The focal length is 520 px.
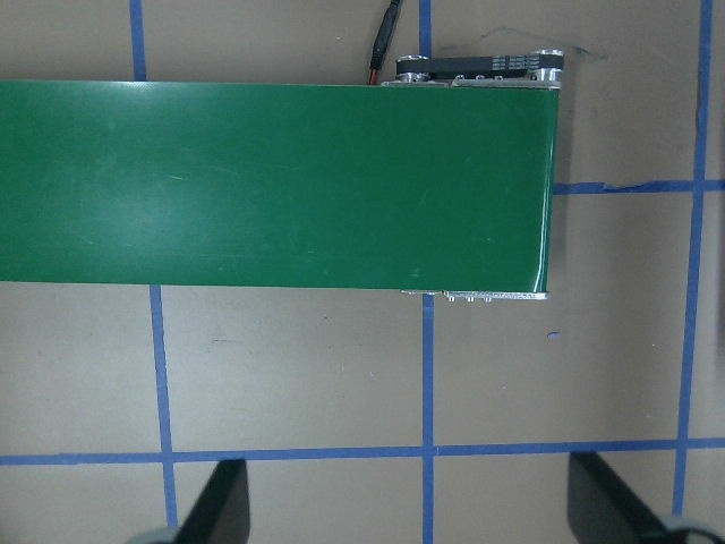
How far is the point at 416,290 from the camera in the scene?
403 mm

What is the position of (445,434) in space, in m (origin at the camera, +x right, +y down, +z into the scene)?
(0.072, 0.156, 0.491)

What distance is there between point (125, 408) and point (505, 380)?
1.165 ft

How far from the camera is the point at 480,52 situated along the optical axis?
0.445m

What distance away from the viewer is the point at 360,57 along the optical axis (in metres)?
0.445

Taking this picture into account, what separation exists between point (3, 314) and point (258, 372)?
0.238 m

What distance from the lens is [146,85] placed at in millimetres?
386

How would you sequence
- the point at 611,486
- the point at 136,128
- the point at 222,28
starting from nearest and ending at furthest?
the point at 611,486
the point at 136,128
the point at 222,28

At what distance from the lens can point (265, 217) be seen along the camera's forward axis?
0.398m

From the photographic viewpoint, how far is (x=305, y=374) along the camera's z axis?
1.586ft

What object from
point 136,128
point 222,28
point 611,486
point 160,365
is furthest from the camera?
point 160,365

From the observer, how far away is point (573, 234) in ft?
1.529

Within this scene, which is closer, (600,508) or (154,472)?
(600,508)

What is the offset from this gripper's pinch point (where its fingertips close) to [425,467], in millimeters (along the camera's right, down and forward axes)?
(42, 128, 336)

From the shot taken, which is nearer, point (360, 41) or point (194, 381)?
point (360, 41)

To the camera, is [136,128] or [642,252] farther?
[642,252]

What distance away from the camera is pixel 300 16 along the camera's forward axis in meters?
0.440

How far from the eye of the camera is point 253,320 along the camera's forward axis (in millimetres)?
476

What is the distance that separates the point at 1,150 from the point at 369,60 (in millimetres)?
297

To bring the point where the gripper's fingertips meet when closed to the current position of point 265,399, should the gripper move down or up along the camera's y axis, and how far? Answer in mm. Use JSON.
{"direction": "down", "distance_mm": 62}

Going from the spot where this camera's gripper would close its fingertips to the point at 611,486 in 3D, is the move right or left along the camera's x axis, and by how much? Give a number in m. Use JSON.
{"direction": "right", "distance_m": 0.046}

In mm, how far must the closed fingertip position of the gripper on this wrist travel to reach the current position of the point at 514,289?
266

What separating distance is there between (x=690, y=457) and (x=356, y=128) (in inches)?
17.20

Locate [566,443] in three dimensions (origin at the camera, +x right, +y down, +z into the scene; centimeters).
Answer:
(18.6, 16.5, 49.3)

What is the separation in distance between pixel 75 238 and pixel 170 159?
0.319 feet

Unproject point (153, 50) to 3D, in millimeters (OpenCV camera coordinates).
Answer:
(-183, -185, 444)

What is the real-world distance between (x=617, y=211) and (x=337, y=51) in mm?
282
